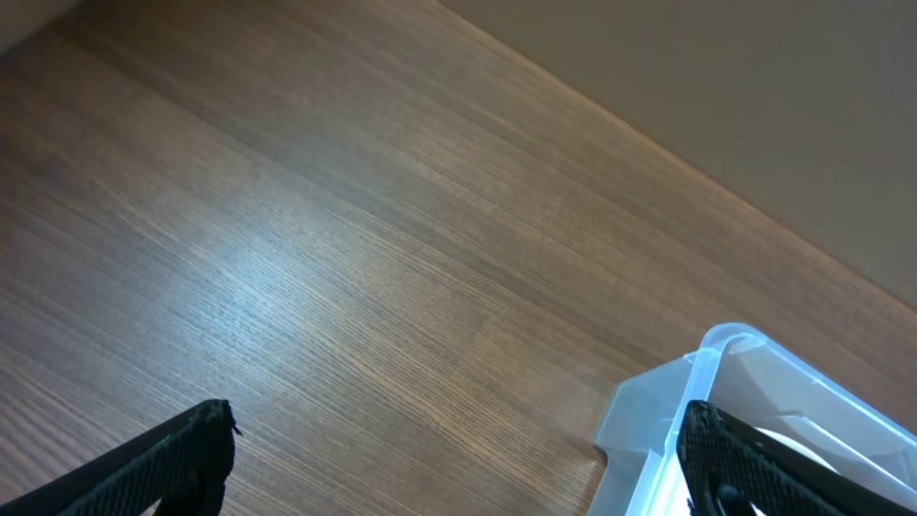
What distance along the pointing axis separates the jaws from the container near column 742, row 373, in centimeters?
17.0 cm.

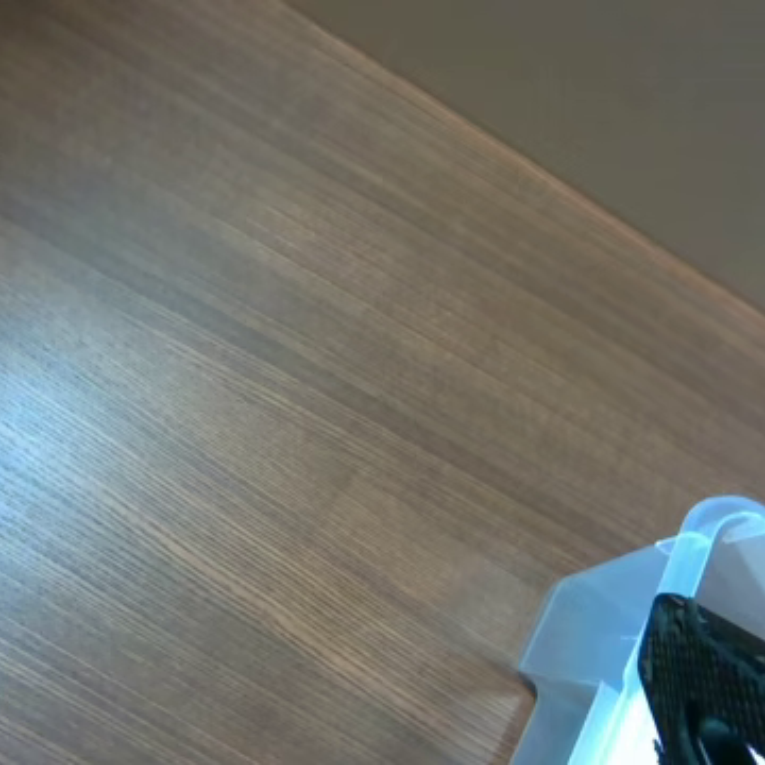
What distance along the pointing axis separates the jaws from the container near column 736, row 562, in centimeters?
17.2 cm.

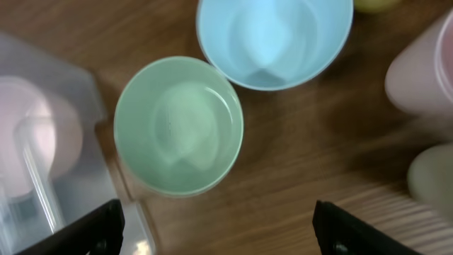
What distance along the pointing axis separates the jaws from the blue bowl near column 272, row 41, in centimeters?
17.0 cm.

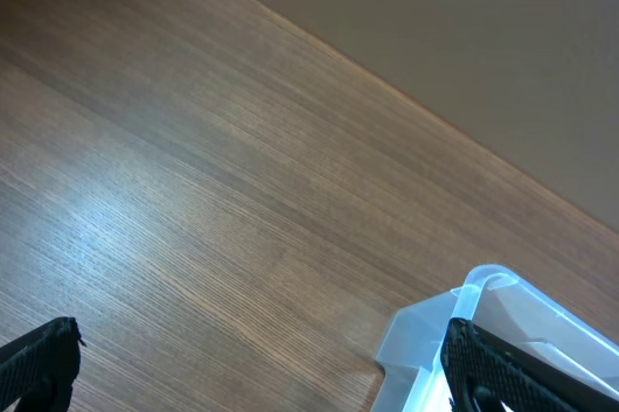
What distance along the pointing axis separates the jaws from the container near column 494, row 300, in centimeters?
17.1 cm.

